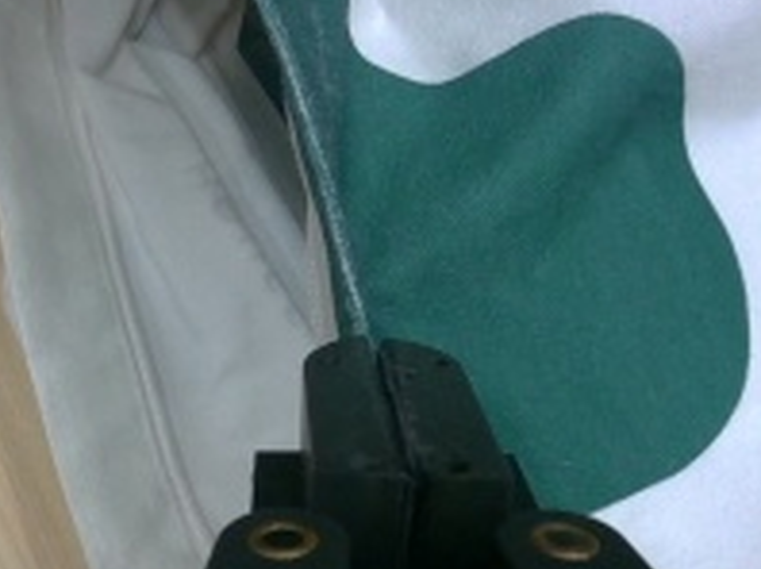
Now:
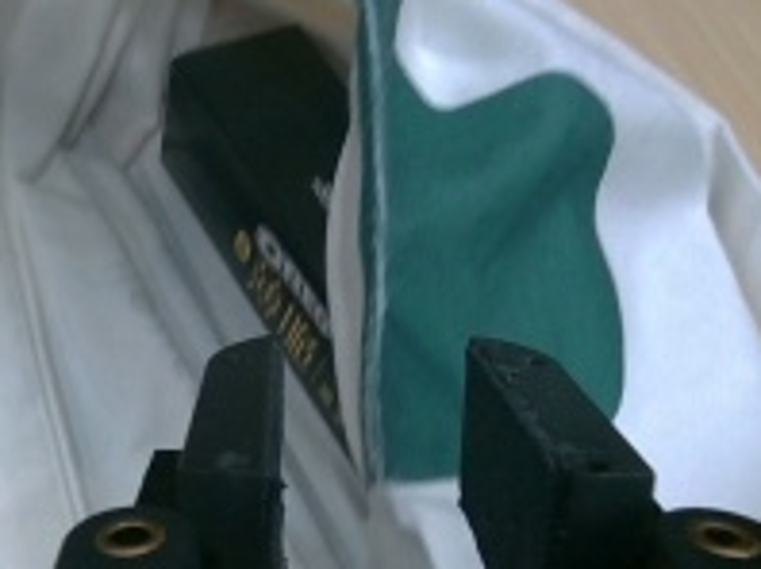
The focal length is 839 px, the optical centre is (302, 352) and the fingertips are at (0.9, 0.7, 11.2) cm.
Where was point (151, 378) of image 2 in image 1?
[239, 293]
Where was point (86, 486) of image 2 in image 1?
[171, 419]
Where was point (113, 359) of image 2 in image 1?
[196, 273]
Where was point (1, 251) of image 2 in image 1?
[68, 153]
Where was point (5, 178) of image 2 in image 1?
[69, 71]
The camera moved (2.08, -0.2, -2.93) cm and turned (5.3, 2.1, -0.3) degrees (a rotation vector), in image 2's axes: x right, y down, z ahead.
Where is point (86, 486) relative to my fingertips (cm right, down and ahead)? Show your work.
Match in image 1: (171, 419)
Lens distortion: small
With the camera's turn undone = (171, 419) rotated by (-5.3, -2.1, 0.3) degrees = (137, 498)
Shift in x = 137 - 86 = 51 px
Pixels from centre = 137 - 302 = -165 px
Depth = (focal length × move right - pixels from centre × move ahead) / shift = (839 × 2.08 - (-165) × (-2.93)) / 51 = (1745.12 - 483.45) / 51 = 1261.67 / 51 = 24.7 cm
Right of the camera = (x - centre x) × depth / focal length = (86 - 302) × 24.7 / 839 = -6.4 cm
Down from the camera = (y - centre y) × depth / focal length = (486 - 352) × 24.7 / 839 = 3.9 cm
Offset = (right, down, depth) - fingertips = (-6.4, 3.9, 24.7) - (0.9, 0.7, 11.2) = (-7.3, 3.2, 13.5) cm
Would the fingertips close on that exact spot? no
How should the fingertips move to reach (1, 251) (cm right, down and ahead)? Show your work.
Match in image 1: (68, 153)
Lens distortion: small
With the camera's turn undone = (68, 153) rotated by (-5.3, -2.1, 0.3) degrees = (40, 230)
Shift in x = 40 - 1 = 39 px
Pixels from centre = 40 - 302 = -262 px
Depth = (focal length × move right - pixels from centre × move ahead) / shift = (839 × 2.08 - (-262) × (-2.93)) / 39 = (1745.12 - 767.66) / 39 = 977.46 / 39 = 25.1 cm
Right of the camera = (x - centre x) × depth / focal length = (1 - 302) × 25.1 / 839 = -9.0 cm
Down from the camera = (y - centre y) × depth / focal length = (251 - 352) × 25.1 / 839 = -3.0 cm
Offset = (right, down, depth) - fingertips = (-9.0, -3.0, 25.1) - (0.9, 0.7, 11.2) = (-9.9, -3.7, 13.9) cm
Would the fingertips close on that exact spot? no
